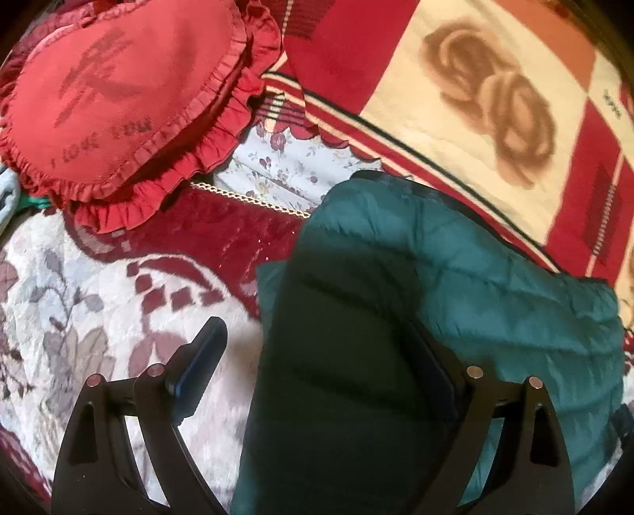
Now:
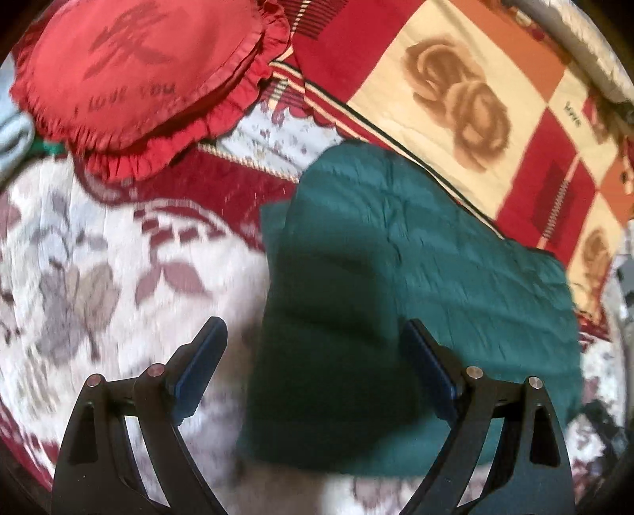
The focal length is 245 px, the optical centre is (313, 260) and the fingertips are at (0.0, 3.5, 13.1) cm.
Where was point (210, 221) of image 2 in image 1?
[205, 279]
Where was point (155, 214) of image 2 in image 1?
[148, 269]
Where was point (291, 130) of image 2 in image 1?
[295, 154]
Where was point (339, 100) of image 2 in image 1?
[350, 112]
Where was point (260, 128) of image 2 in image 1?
[258, 156]
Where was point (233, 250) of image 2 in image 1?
[230, 317]
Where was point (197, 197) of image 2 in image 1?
[192, 248]
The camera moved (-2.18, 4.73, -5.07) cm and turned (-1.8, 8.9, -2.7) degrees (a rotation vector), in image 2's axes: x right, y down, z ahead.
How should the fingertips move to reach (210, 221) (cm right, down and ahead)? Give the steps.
In image 1: (205, 279)
Lens distortion: small
Without the rotation = (205, 279) rotated by (1.8, -8.9, 2.7) degrees = (155, 266)
Parallax in x = 155 - 210 = -55 px
Pixels from centre = 155 - 313 = -158 px
Depth = (focal length × move right - pixels from centre × move ahead) / parallax = (245 × (-2.18) - (-158) × (-5.07)) / (-55) = (-534.1 - 801.06) / (-55) = -1335.16 / (-55) = 24.3 cm
Right of the camera ≈ -11.1 cm
Down from the camera ≈ -4.1 cm
From the fingertips = (right, down, depth) - fingertips = (-11.1, -4.1, 24.3) - (0.0, 3.5, 13.1) = (-11.1, -7.6, 11.2) cm
Is that point where the fingertips would close? no
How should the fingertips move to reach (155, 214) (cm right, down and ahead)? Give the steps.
In image 1: (148, 269)
Lens distortion: large, but it has little effect on this depth
Without the rotation = (148, 269) rotated by (1.8, -8.9, 2.7) degrees = (86, 252)
Parallax in x = 86 - 155 = -69 px
Pixels from centre = 86 - 313 = -227 px
Depth = (focal length × move right - pixels from centre × move ahead) / parallax = (245 × (-2.18) - (-227) × (-5.07)) / (-69) = (-534.1 - 1150.89) / (-69) = -1684.99 / (-69) = 24.4 cm
Right of the camera ≈ -18.8 cm
Down from the camera ≈ -5.4 cm
From the fingertips = (right, down, depth) - fingertips = (-18.8, -5.4, 24.4) - (0.0, 3.5, 13.1) = (-18.8, -8.9, 11.3) cm
Is that point where the fingertips would close? no
